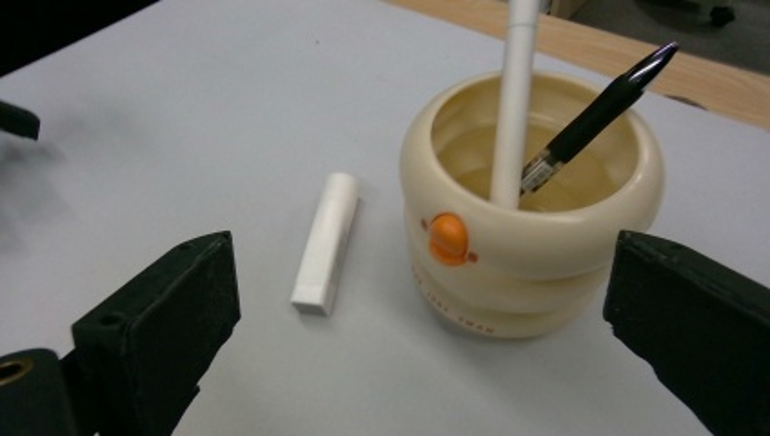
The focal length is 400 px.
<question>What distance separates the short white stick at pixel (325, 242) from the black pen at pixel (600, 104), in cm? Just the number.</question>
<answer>15.3</answer>
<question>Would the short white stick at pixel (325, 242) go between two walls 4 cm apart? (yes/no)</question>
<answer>Yes</answer>
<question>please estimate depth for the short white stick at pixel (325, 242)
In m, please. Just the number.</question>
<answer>0.230</answer>
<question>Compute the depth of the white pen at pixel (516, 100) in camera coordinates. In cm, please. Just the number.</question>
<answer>15.7</answer>
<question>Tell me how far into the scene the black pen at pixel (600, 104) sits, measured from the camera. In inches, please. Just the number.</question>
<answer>5.5</answer>
